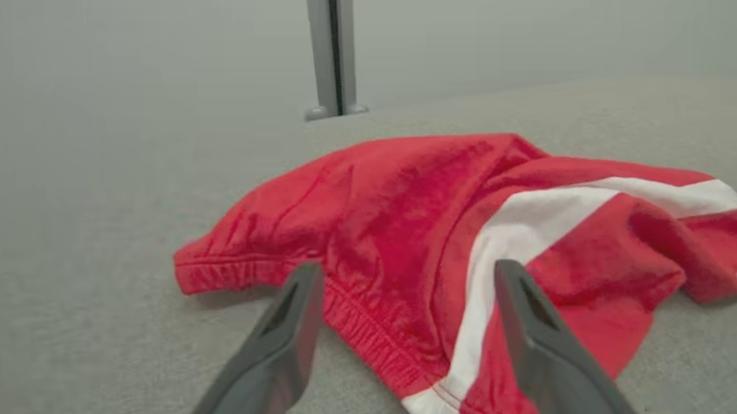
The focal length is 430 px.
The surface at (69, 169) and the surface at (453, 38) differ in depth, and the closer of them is the surface at (69, 169).
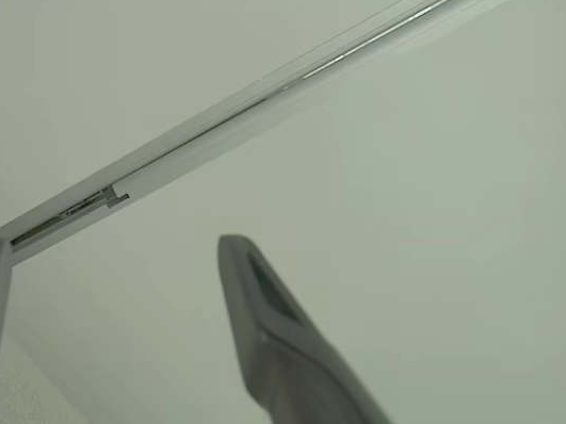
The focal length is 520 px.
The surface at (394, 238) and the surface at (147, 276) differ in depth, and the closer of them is the surface at (147, 276).
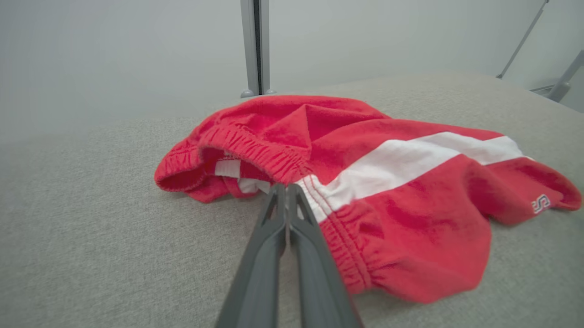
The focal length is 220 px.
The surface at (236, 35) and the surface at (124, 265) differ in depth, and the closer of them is the surface at (124, 265).
